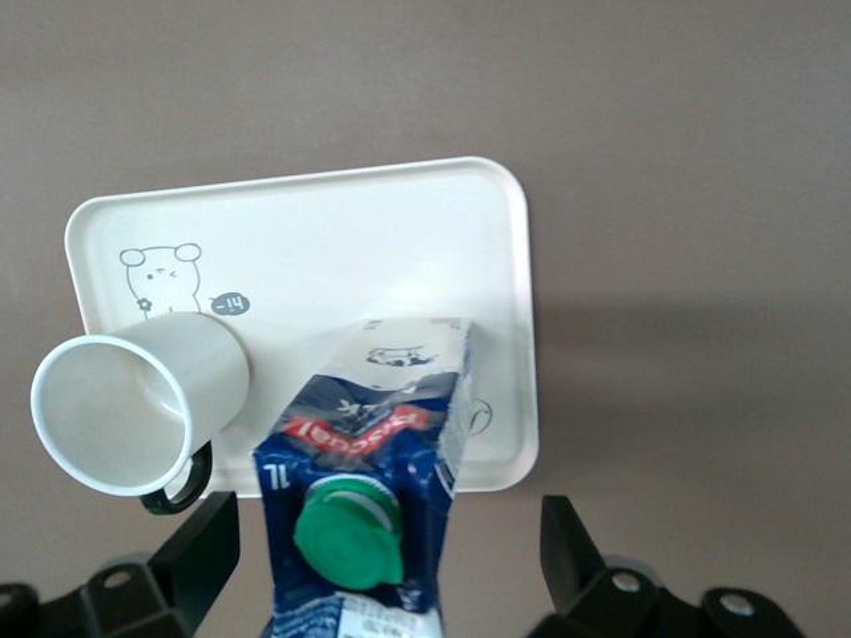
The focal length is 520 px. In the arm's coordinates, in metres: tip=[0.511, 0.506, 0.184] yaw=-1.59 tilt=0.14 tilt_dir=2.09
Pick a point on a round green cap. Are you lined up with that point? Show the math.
Round green cap: at (350, 521)
Spot straight below the gripper: (394, 508)
Offset right in the image ≈ -0.010 m
Offset up in the image ≈ 0.005 m (as if seen from straight overhead; perspective puts the point's pixel below the landing spot)
Image right, in the arm's axes = (cos(yaw), sin(yaw)) = (cos(-1.59), sin(-1.59)) = (-0.019, -1.000)
Image up, in the arm's axes = (-sin(yaw), cos(yaw)) = (1.000, -0.019)
Move = offset right × image right + offset up × image up = -0.010 × (-0.019, -1.000) + 0.005 × (1.000, -0.019) = (0.005, 0.010) m
Target = tip + move = (0.511, 0.506) + (0.005, 0.010) = (0.516, 0.516) m
Distance to move = √(0.005² + 0.010²) = 0.011 m
Lined up (within 0.02 m)? 0.011 < 0.02, so yes
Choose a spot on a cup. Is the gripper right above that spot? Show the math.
Cup: at (130, 402)
Spot straight below the gripper: (394, 508)
Offset right in the image ≈ -0.210 m
Offset up in the image ≈ -0.027 m (as if seen from straight overhead; perspective puts the point's pixel above the landing spot)
Image right, in the arm's axes = (cos(yaw), sin(yaw)) = (cos(-1.59), sin(-1.59)) = (-0.019, -1.000)
Image up, in the arm's axes = (-sin(yaw), cos(yaw)) = (1.000, -0.019)
Move = offset right × image right + offset up × image up = -0.210 × (-0.019, -1.000) + (-0.027) × (1.000, -0.019) = (-0.023, 0.211) m
Target = tip + move = (0.511, 0.506) + (-0.023, 0.211) = (0.488, 0.717) m
Distance to move = √((-0.023)² + 0.211²) = 0.212 m
Lined up (within 0.02 m)? 0.212 ≥ 0.02, so no
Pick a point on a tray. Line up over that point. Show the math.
Tray: at (302, 258)
Spot straight below the gripper: (394, 508)
Offset right in the image ≈ -0.092 m
Offset up in the image ≈ 0.067 m
Image right, in the arm's axes = (cos(yaw), sin(yaw)) = (cos(-1.59), sin(-1.59)) = (-0.019, -1.000)
Image up, in the arm's axes = (-sin(yaw), cos(yaw)) = (1.000, -0.019)
Move = offset right × image right + offset up × image up = -0.092 × (-0.019, -1.000) + 0.067 × (1.000, -0.019) = (0.069, 0.091) m
Target = tip + move = (0.511, 0.506) + (0.069, 0.091) = (0.580, 0.597) m
Distance to move = √(0.069² + 0.091²) = 0.114 m
Already lined up (within 0.02 m)? 0.114 ≥ 0.02, so no
